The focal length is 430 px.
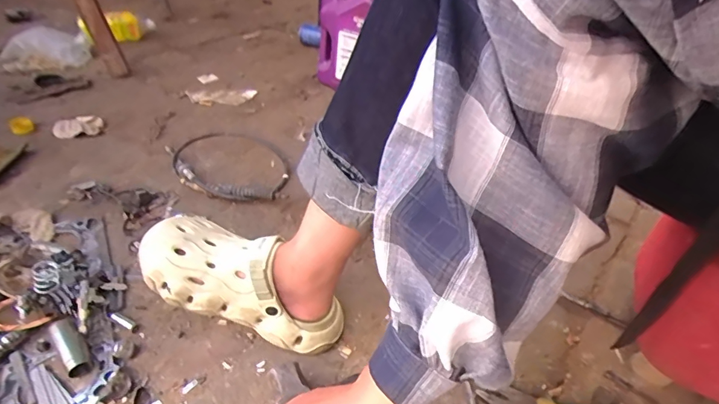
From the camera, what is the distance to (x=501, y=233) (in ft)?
1.081

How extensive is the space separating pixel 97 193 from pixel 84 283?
0.224 metres

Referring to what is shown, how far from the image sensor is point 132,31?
47.31 inches

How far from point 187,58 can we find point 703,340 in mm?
1232

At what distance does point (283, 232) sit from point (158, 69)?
2.122 feet

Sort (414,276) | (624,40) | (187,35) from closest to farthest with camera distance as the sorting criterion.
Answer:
(624,40), (414,276), (187,35)

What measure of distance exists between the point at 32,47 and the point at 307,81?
2.018ft

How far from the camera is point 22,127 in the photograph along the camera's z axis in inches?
30.68

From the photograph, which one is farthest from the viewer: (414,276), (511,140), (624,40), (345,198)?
(345,198)

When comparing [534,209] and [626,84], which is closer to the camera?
[626,84]

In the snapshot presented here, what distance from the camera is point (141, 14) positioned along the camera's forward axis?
4.075 feet

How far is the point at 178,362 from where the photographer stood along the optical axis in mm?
521

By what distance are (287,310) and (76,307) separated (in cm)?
26.3

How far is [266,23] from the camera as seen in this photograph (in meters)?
1.556

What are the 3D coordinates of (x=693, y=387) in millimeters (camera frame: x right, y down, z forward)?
(376, 208, 487)

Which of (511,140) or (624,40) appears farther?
(511,140)

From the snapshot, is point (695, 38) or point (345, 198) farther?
point (345, 198)

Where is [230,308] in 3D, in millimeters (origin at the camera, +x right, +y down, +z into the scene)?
(-152, 126, 512)

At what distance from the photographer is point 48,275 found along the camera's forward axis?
0.528m

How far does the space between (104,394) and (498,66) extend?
1.680ft

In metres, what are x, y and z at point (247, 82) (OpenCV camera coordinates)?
(-0.295, -0.312, 1.138)

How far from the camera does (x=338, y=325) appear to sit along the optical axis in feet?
1.827

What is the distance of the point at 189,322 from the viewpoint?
564 millimetres
